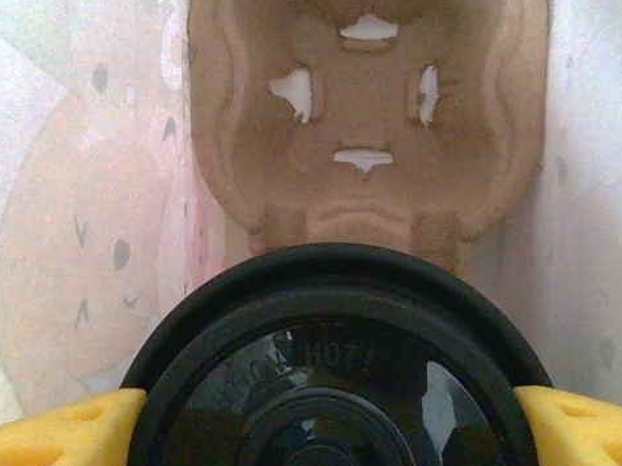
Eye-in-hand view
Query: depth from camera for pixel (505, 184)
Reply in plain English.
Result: Seen from the camera, pixel (505, 184) lies at a depth of 158 mm.
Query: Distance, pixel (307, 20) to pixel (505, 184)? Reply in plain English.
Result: Taking depth into account, pixel (307, 20) and pixel (505, 184) are 90 mm apart.
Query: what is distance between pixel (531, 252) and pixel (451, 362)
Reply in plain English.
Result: Taking depth into account, pixel (531, 252) and pixel (451, 362) are 101 mm apart.
